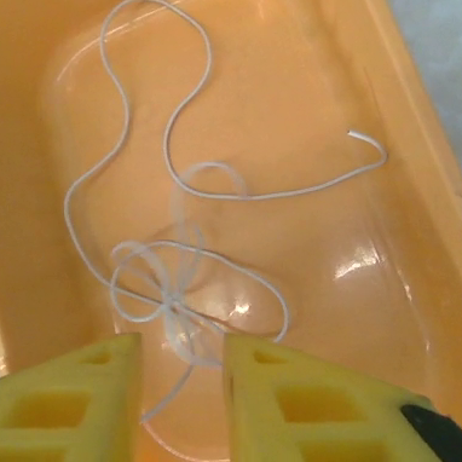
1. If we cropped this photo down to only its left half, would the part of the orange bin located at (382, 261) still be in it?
no
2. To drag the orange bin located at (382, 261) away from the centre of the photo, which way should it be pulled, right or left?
right
